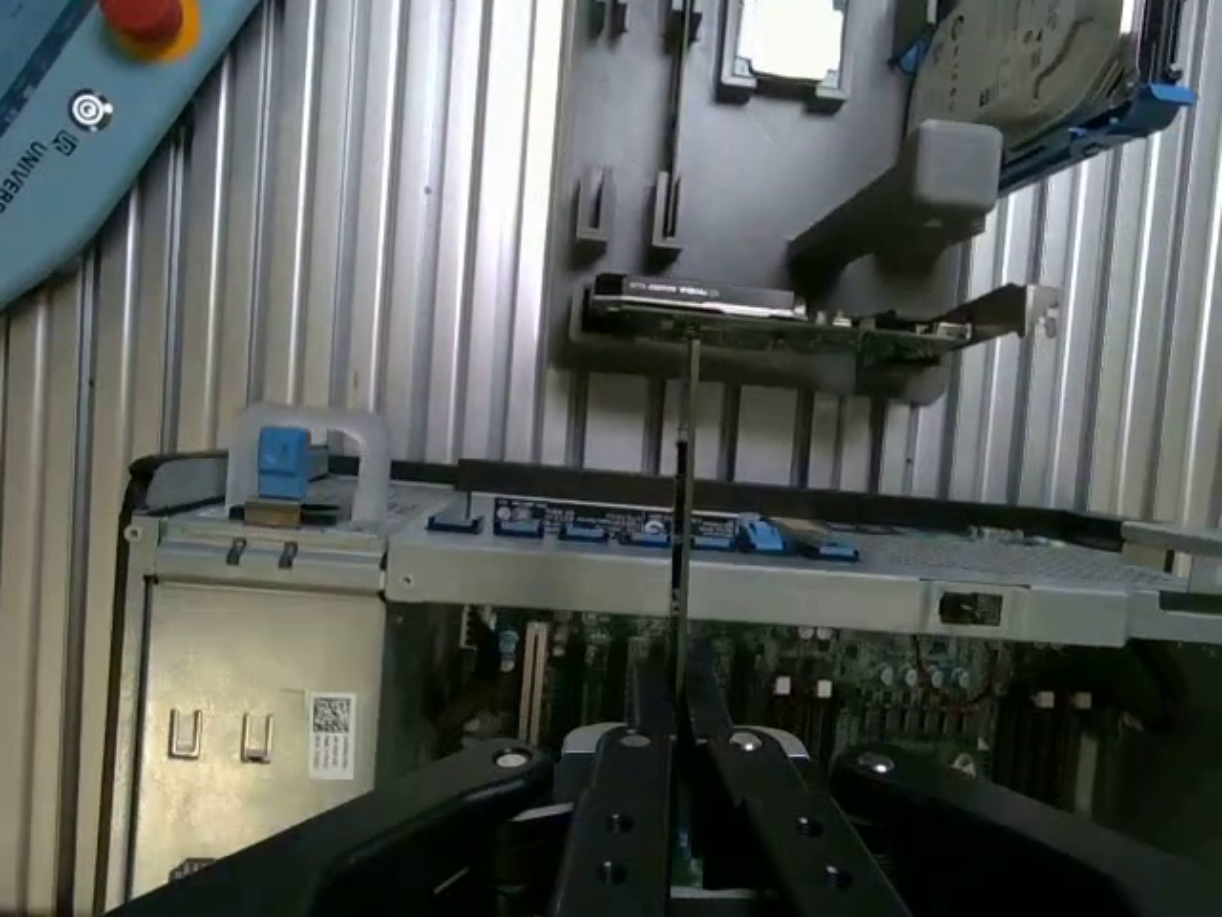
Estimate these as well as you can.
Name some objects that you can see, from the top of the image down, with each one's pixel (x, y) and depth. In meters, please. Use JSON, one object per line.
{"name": "silver processor chip", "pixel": [795, 41], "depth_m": 0.360}
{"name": "open metal server chassis", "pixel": [1144, 581], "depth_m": 0.264}

